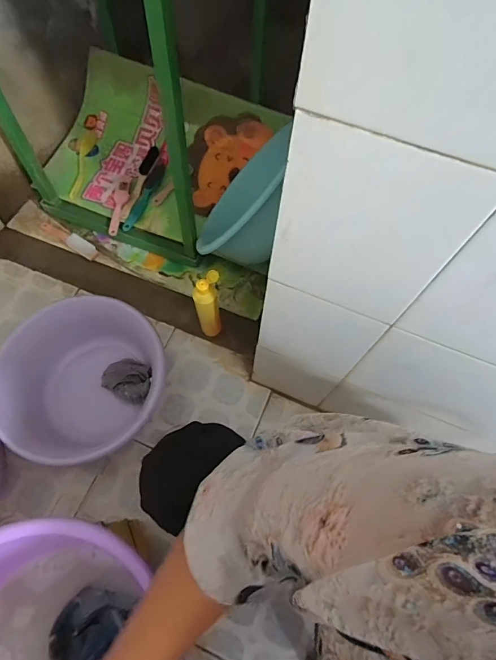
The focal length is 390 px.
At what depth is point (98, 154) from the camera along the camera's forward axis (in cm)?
114.2

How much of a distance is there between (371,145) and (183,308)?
2.695ft

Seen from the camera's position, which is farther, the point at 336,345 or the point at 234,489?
the point at 336,345

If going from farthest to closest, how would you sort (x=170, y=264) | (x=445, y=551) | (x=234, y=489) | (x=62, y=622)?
(x=170, y=264) > (x=62, y=622) > (x=234, y=489) > (x=445, y=551)

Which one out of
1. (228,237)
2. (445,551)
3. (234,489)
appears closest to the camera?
(445,551)

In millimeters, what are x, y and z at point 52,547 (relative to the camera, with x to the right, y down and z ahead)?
(-307, 341, 604)

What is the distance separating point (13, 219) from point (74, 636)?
1036 millimetres

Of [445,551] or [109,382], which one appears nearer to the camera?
[445,551]

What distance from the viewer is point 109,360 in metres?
1.018

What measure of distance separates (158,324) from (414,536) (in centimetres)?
87.8

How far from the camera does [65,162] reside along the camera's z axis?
1.129 m

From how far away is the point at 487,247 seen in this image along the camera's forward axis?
0.332 metres

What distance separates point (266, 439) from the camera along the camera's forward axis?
38.5cm

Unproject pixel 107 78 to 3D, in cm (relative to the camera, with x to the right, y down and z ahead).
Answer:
(-41.6, -74.5, 113.8)

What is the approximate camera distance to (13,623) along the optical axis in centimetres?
54.7

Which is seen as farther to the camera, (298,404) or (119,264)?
(119,264)

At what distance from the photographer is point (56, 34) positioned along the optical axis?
1.027 metres

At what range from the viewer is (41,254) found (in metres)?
1.103

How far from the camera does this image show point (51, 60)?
1.047m

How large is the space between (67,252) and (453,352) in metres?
1.008

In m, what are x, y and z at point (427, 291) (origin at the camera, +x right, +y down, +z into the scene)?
(0.193, -0.042, 0.414)

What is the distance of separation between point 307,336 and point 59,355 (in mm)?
650

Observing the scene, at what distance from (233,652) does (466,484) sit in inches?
31.51
